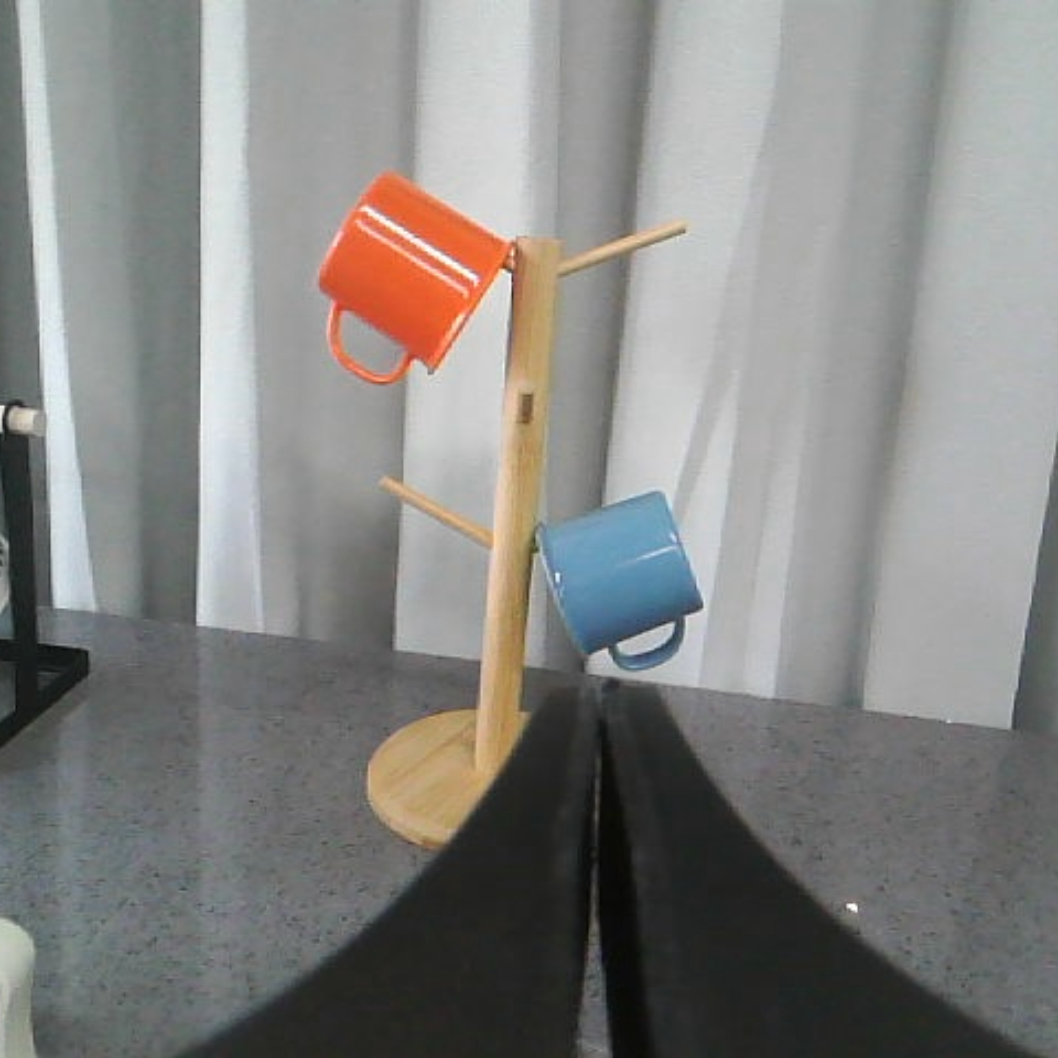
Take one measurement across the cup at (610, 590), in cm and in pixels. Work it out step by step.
Real size ~ 6.7 cm
Edge pixels: (559, 609), (688, 563)
Apparent size = sqrt((688 - 559)**2 + (609 - 563)**2) = 137 px
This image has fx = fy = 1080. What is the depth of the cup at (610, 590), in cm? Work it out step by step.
Distance = focal length * real size / apparent size = 1080 * 6.7 / 137 = 52.8 cm
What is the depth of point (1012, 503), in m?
0.653
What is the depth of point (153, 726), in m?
0.610
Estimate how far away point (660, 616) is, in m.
0.537
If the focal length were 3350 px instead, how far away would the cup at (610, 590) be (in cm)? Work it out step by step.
Distance = focal length * real size / apparent size = 3350 * 6.7 / 137 = 163.8 cm
